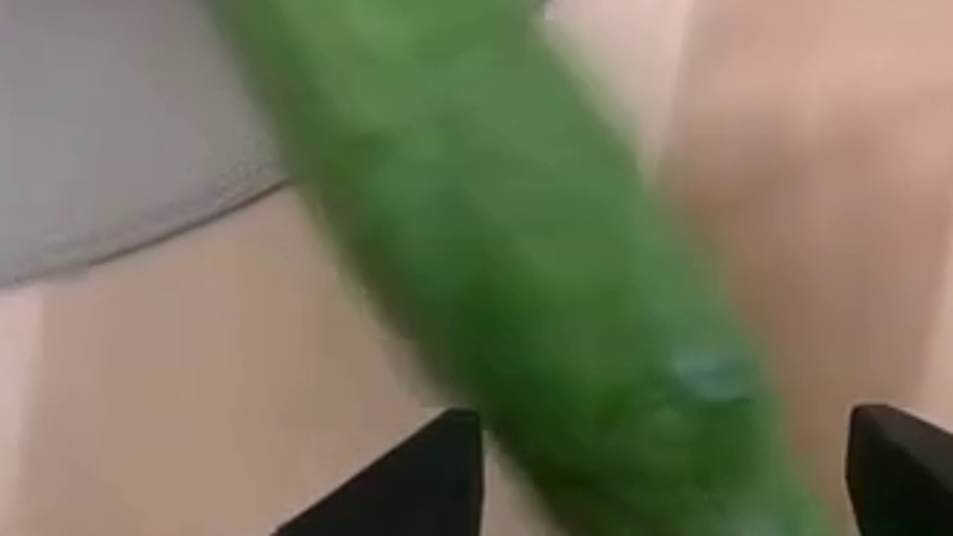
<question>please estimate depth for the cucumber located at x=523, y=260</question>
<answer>It's 4.5 inches away.</answer>
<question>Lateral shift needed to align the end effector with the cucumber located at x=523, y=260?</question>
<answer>Estimate: 0.7 inches to the left.</answer>
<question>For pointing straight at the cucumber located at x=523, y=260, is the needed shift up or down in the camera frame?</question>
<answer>It's up.</answer>
